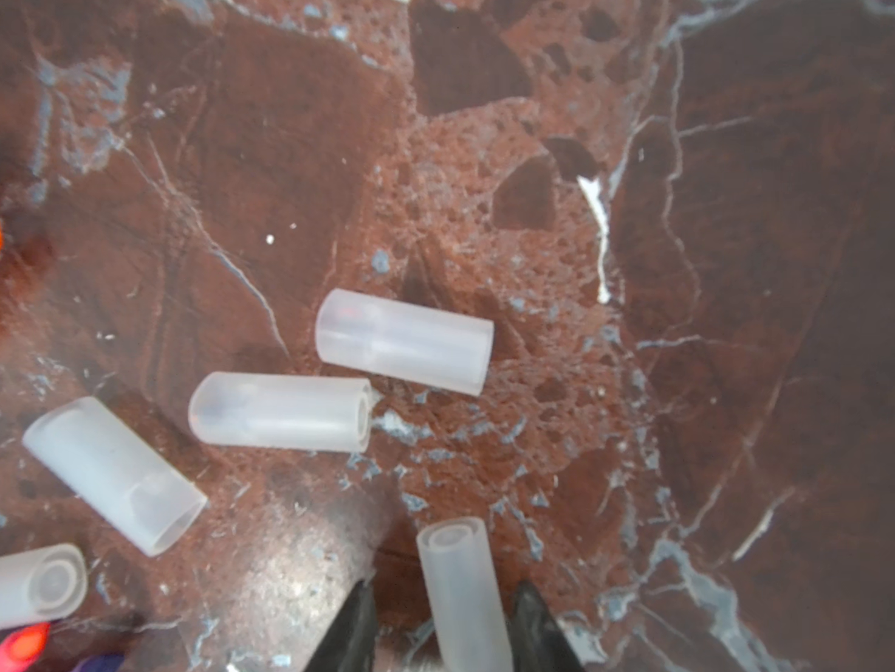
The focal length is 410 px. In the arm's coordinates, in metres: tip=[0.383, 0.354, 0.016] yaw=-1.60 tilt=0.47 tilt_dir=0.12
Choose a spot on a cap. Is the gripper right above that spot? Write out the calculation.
Cap: at (465, 604)
Where the gripper would land: (432, 597)
Error right in the picture ≈ 0.008 m
Error up in the picture ≈ -0.002 m
Picture right, in the arm's axes = (cos(yaw), sin(yaw)) = (cos(-1.60), sin(-1.60)) = (-0.029, -1.000)
Picture up, in the arm's axes = (-sin(yaw), cos(yaw)) = (1.000, -0.029)
Move = error right × picture right + error up × picture up = 0.008 × (-0.029, -1.000) + (-0.002) × (1.000, -0.029) = (-0.002, -0.008) m
Target = tip + move = (0.383, 0.354) + (-0.002, -0.008) = (0.381, 0.346) m
Distance to move = √((-0.002)² + (-0.008)²) = 0.008 m
Lined up (within 0.02 m)? 0.008 < 0.02, so yes
